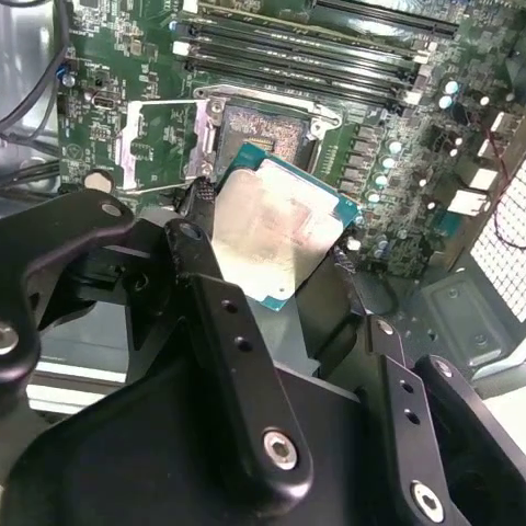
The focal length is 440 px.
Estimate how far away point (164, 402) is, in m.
0.068
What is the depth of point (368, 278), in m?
0.365
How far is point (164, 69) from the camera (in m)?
0.282
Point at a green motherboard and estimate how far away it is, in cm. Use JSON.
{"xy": [370, 95], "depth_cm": 28.7}
